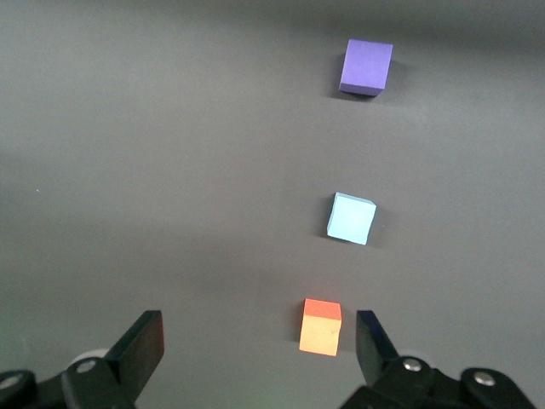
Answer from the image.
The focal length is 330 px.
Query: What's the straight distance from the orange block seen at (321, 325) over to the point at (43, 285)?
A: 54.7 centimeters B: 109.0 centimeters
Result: A
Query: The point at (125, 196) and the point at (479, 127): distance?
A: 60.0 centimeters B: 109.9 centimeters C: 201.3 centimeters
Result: A
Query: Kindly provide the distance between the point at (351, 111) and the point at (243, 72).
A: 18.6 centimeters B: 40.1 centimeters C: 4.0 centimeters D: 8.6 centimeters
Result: A
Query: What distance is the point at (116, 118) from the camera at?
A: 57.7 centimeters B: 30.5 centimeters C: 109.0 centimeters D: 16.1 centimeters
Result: A
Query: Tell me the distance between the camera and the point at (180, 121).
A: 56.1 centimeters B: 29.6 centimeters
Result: A
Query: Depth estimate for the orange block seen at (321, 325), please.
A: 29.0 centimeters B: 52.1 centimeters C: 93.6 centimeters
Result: B
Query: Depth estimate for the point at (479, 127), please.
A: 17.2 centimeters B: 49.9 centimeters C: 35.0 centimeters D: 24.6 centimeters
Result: B
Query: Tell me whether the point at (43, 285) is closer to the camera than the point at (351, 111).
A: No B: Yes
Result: A
